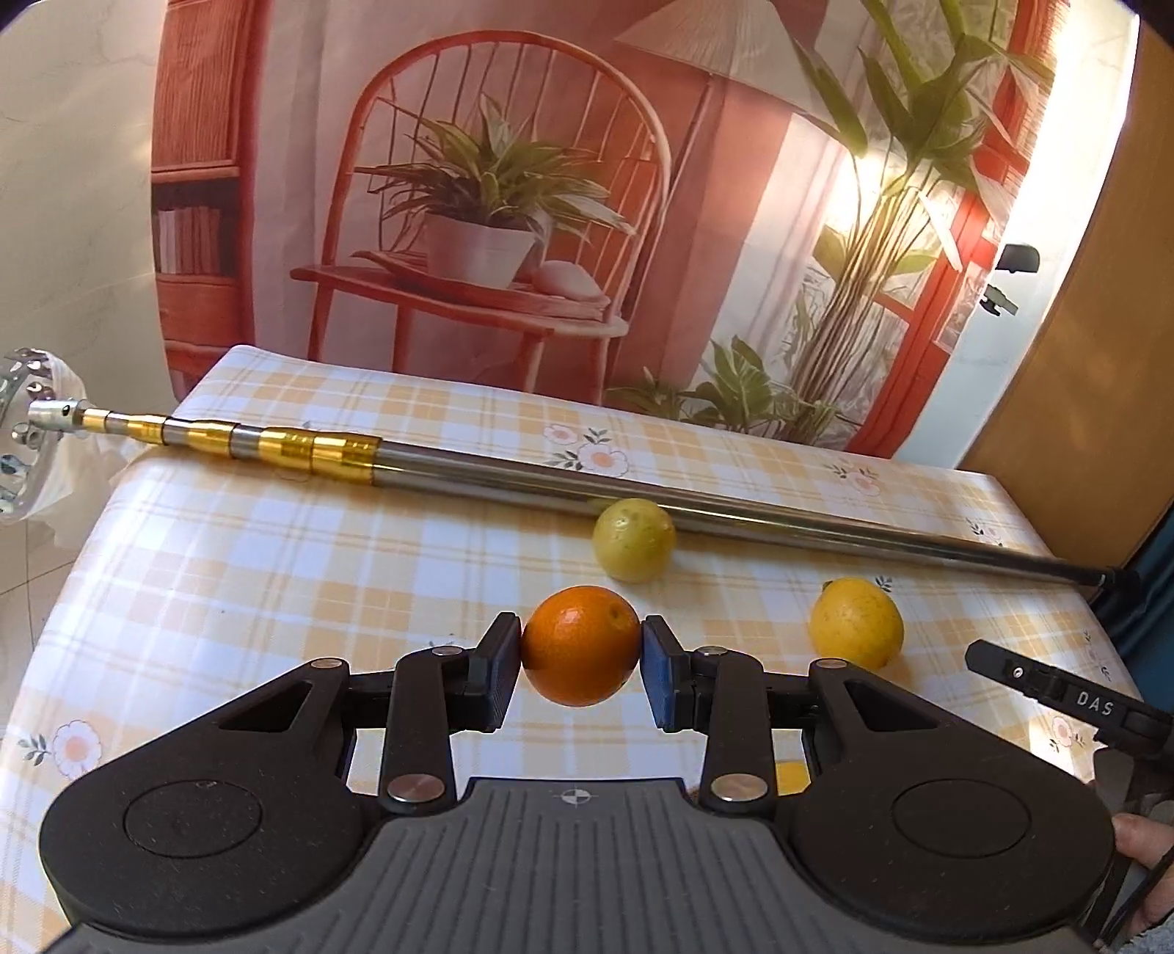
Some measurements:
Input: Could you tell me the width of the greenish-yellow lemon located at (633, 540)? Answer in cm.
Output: Maybe 4.4 cm.
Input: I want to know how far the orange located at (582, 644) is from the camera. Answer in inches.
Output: Roughly 4.9 in from the viewpoint.
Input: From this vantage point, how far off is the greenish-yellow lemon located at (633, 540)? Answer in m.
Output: Maybe 0.284 m.
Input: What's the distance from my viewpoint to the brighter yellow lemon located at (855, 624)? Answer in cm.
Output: 26.0 cm from the camera.
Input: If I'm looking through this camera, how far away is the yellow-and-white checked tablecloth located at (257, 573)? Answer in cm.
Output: Close to 24.2 cm.
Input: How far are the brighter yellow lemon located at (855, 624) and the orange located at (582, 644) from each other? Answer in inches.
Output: My estimate is 7.9 in.
